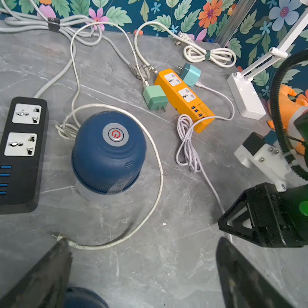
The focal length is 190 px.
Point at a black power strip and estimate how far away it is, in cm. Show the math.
Position in the image: (17, 153)
Endpoints: (10, 213), (25, 97)
Size in the image = √((25 − 10)² + (213 − 97)²) = 117 px
Actual size ≈ 15.8 cm
Distance from the camera = focal length × actual size / size in the image = 190 × 15.8 / 117 = 25.7 cm
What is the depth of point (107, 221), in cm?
26.8
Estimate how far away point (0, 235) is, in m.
0.22
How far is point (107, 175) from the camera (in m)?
0.20
